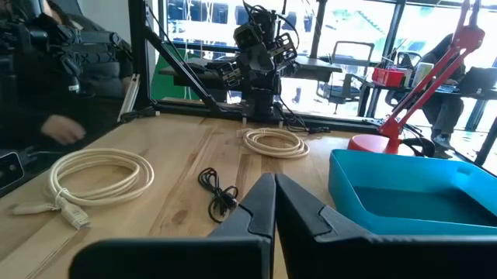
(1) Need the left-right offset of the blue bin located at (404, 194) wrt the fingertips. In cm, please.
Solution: right: 26.4 cm
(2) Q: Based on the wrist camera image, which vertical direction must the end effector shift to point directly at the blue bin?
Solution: down
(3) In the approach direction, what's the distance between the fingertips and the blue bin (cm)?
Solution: 29.4 cm
